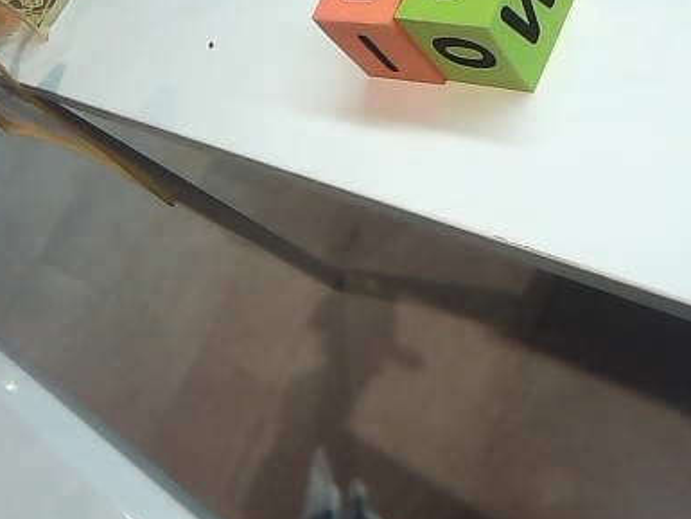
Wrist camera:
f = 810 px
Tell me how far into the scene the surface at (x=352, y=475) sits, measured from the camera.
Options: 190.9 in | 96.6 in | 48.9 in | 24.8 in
48.9 in
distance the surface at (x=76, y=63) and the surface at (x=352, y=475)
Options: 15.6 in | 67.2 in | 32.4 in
32.4 in
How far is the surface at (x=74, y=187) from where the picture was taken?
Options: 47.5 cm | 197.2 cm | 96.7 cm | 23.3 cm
197.2 cm
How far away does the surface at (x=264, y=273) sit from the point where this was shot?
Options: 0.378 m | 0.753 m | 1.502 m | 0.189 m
1.502 m
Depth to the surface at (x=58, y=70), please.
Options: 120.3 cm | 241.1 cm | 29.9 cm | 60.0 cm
60.0 cm
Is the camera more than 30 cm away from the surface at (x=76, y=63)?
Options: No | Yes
Yes
